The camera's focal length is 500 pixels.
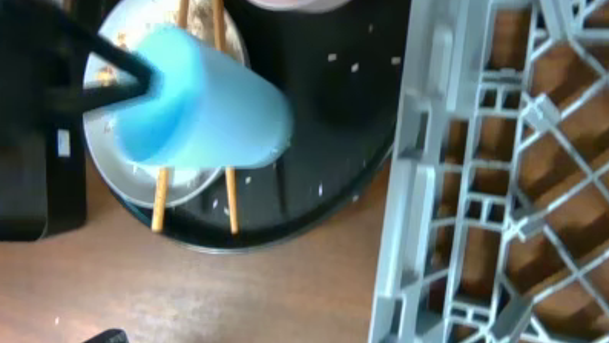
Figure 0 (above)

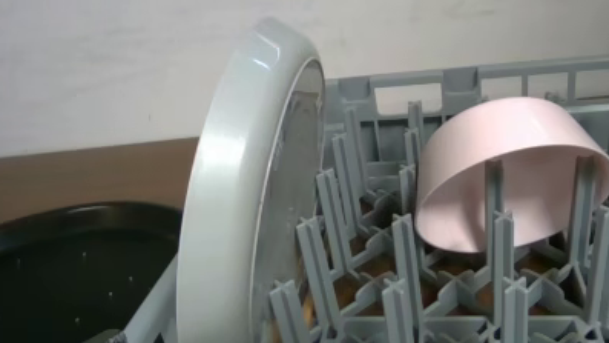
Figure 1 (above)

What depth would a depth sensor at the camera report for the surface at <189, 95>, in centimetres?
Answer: 65.0 cm
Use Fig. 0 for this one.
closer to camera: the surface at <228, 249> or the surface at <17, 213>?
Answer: The surface at <228, 249>
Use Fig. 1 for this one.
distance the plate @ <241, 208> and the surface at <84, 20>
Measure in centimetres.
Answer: 52.7 cm
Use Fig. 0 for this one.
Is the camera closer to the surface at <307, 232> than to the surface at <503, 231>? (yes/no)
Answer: No
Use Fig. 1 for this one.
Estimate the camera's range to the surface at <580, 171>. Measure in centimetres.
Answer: 27.1 cm
